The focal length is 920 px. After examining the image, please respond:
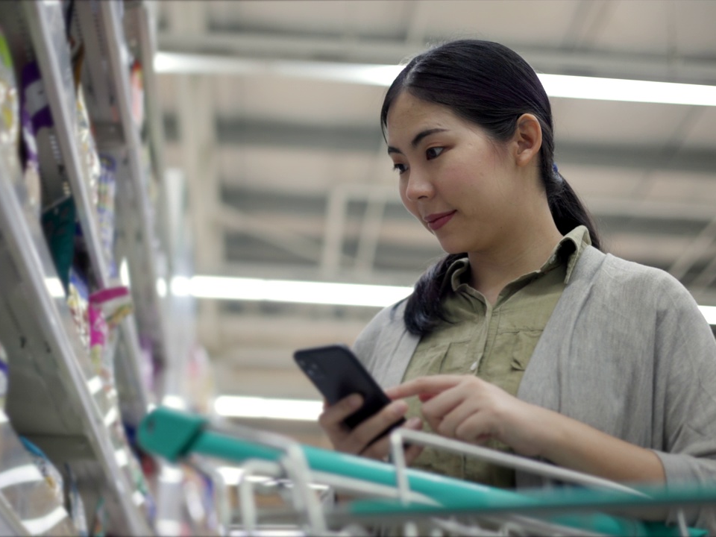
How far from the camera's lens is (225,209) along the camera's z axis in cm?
840

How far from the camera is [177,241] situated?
14.1 feet

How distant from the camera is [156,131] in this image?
3275 mm

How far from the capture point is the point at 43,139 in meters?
2.07

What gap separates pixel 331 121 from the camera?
7.31 metres

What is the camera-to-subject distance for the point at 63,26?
1.93 meters

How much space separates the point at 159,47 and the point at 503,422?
4.94m

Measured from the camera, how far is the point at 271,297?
290 inches

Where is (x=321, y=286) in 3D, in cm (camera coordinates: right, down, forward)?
(-29, 15, 747)

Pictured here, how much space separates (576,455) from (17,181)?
105 centimetres

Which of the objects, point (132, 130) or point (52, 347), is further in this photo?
point (132, 130)

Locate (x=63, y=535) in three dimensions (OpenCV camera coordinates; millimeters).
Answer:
(-653, 593, 2019)

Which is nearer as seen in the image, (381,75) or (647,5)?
(647,5)

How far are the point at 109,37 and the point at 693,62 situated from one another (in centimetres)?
199

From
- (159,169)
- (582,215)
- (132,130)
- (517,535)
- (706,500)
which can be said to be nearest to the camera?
(706,500)

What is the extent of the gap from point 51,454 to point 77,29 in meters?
1.10

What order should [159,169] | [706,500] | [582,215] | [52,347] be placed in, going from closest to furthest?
1. [706,500]
2. [582,215]
3. [52,347]
4. [159,169]

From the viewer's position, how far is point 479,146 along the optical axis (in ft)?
4.40

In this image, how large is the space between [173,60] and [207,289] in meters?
2.39

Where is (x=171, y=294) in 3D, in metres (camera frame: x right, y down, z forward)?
(-0.83, 0.12, 4.08)

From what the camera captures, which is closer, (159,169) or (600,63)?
(159,169)

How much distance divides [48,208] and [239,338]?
9046 mm

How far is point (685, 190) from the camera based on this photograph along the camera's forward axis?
749 cm
